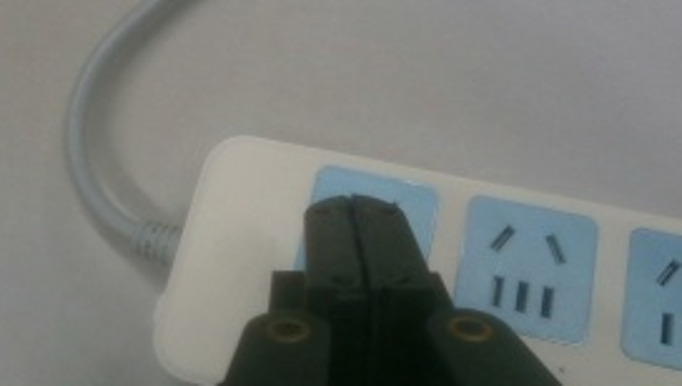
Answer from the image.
I'm checking: the white power strip at [522, 214] further than 8in from the camera?
Answer: No
Please tell me the depth of the spot at [73, 352] as seen from the camera. Use inches. Leave out the unit.
Answer: 6.5
I need to know if the spot at [643, 191] is closer than 3in to the camera.
Answer: No
